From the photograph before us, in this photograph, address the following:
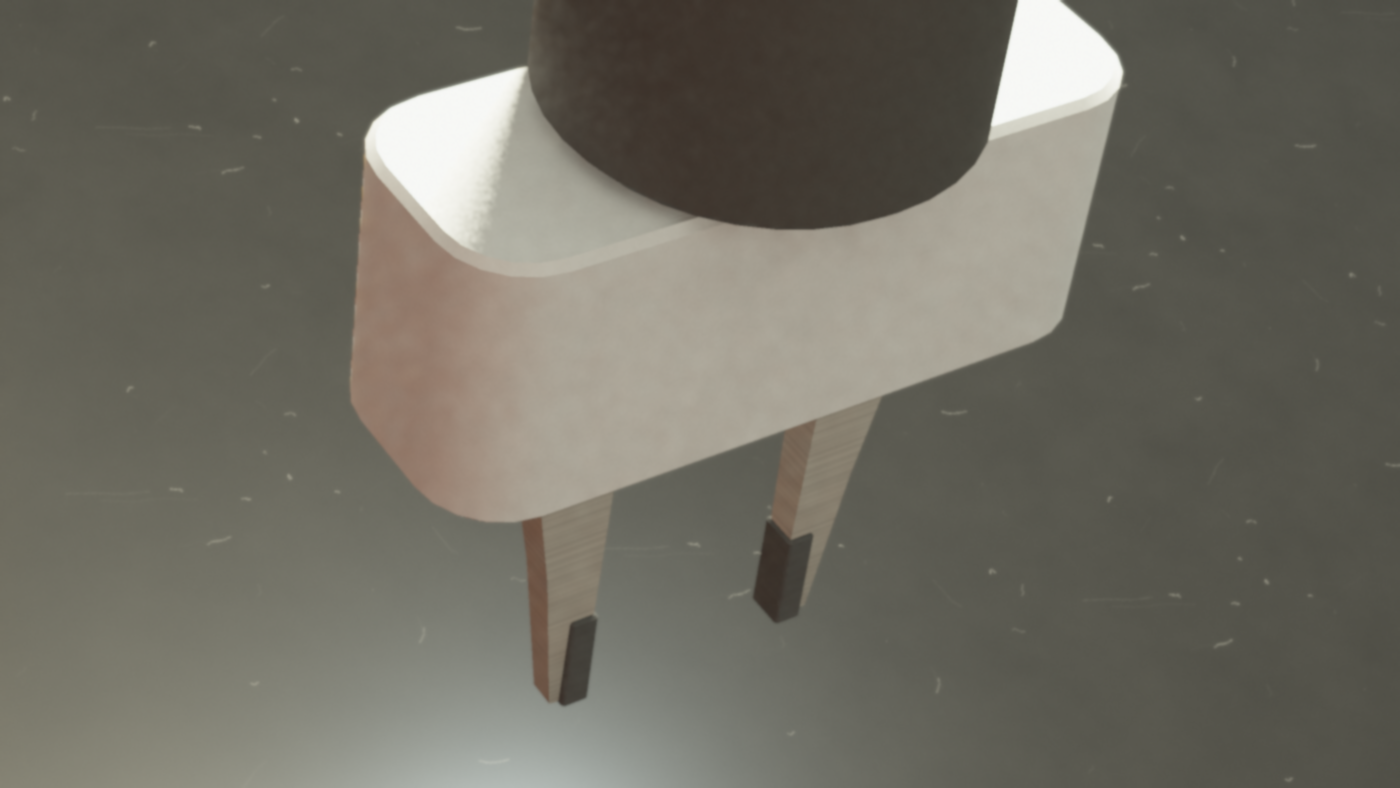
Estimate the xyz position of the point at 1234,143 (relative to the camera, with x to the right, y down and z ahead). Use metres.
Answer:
(0.338, -0.158, 2.050)

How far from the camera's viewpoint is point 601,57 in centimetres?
47.7

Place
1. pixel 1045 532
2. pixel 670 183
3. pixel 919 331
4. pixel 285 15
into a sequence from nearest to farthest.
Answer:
pixel 670 183, pixel 919 331, pixel 1045 532, pixel 285 15

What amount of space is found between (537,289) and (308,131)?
1.394 m

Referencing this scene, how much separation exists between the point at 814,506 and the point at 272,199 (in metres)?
1.253

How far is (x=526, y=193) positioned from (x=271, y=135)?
137.5cm

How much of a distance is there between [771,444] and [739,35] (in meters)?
1.311

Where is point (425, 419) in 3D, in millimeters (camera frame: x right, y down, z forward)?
(-42, 4, 500)

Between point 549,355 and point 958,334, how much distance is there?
0.284 feet

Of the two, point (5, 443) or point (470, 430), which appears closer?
point (470, 430)

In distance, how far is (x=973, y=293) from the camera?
537mm

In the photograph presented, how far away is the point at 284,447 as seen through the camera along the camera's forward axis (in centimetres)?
168.3

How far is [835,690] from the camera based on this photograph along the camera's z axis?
166.2 cm

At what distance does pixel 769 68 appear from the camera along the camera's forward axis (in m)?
0.465

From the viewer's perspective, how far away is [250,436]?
1682 millimetres

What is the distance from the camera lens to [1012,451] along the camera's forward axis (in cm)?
181.2

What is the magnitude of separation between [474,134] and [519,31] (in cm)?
147.0

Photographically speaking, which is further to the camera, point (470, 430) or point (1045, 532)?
point (1045, 532)

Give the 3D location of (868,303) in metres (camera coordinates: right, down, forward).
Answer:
(0.027, -0.015, 0.523)

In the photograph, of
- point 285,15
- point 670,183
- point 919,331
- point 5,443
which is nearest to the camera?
point 670,183

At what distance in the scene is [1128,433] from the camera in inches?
72.65

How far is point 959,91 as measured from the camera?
0.481 meters
